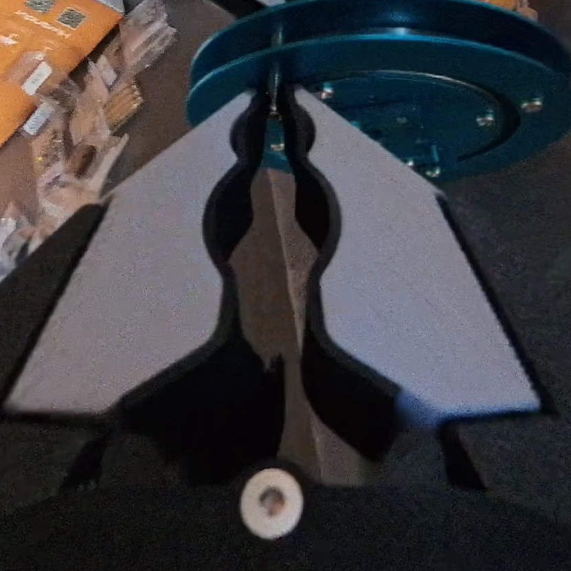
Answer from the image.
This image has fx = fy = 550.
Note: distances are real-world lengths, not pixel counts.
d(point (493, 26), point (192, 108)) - 85 millimetres
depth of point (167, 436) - 76 millimetres
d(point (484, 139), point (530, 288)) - 92 millimetres
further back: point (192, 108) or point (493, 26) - Point (192, 108)
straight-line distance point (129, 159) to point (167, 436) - 307 millimetres
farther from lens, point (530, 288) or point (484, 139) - Point (484, 139)
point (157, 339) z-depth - 75 millimetres
